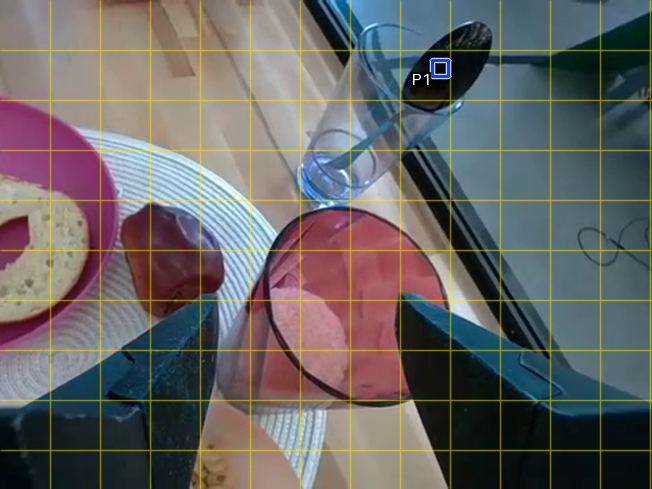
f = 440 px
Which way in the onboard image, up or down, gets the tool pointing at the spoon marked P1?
Up
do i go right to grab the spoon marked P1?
Yes
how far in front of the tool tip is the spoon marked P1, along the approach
0.209 metres
